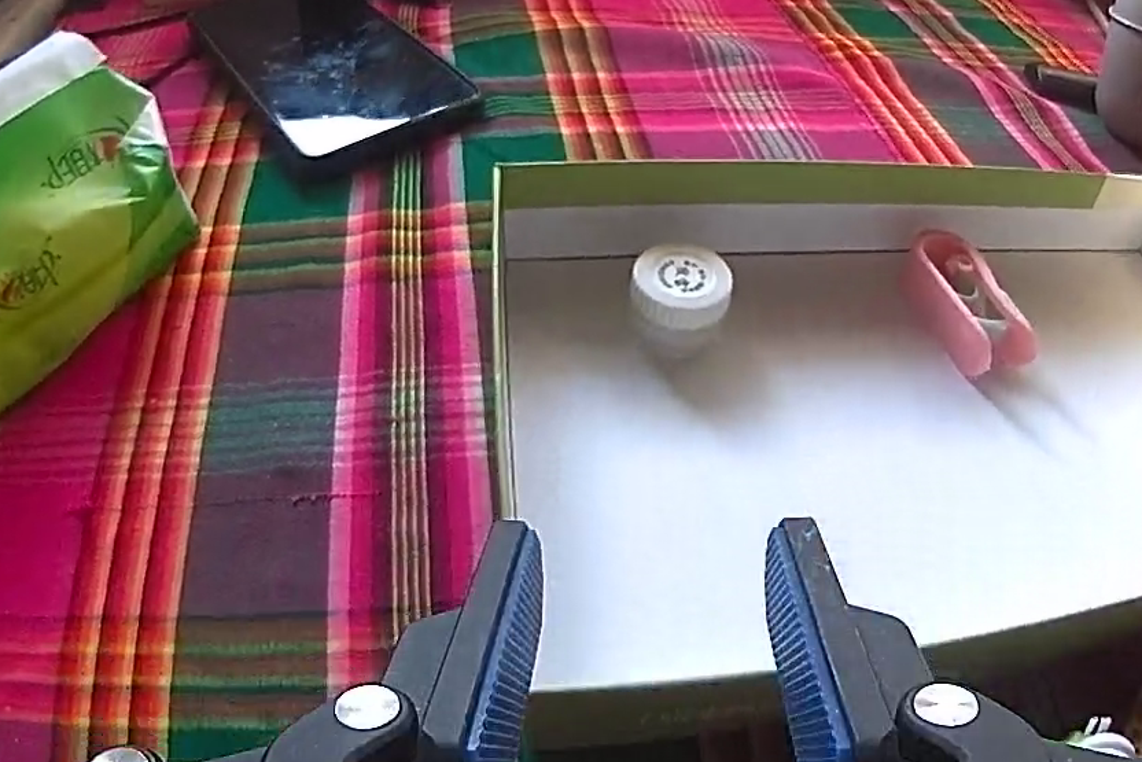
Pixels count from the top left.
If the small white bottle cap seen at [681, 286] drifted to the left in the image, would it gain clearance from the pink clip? yes
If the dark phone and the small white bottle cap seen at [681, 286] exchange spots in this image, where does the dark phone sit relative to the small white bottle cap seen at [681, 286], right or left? right
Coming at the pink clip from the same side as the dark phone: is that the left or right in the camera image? left
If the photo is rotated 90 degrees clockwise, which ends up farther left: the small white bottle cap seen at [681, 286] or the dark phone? the small white bottle cap
